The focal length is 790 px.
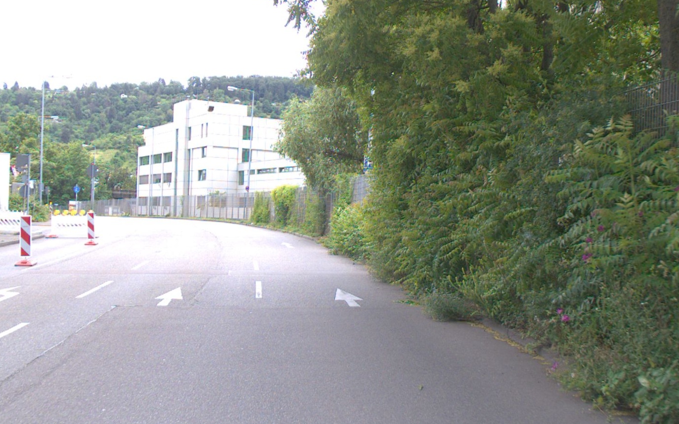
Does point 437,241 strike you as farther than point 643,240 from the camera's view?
Yes

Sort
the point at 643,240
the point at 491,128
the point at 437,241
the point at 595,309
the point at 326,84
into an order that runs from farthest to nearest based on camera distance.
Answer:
the point at 326,84
the point at 437,241
the point at 491,128
the point at 595,309
the point at 643,240

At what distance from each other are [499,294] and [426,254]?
339 cm

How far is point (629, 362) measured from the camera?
6389 mm

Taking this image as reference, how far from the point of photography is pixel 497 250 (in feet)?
34.4

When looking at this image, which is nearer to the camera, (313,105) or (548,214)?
(548,214)

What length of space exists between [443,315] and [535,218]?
2.62 meters

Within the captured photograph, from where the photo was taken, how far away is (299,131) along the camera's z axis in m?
35.9

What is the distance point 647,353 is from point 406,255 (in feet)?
25.8

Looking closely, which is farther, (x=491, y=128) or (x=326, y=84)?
(x=326, y=84)

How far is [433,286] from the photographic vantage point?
13864 millimetres

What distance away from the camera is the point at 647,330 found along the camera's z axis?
5.90 meters

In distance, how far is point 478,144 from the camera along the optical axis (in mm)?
11067

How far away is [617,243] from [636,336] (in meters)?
0.69

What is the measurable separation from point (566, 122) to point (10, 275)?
1494cm

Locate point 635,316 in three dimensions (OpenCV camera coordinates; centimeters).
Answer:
(227, 76, 610)

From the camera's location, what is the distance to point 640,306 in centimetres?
616

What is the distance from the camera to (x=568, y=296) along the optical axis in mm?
7437

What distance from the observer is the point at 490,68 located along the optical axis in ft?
43.9

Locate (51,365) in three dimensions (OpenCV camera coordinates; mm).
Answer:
(-2877, 1464, 7939)

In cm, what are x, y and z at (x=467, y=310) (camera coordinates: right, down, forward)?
(179, 130, 1112)

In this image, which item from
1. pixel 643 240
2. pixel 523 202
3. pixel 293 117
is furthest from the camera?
pixel 293 117

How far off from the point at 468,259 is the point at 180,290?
6.19 metres
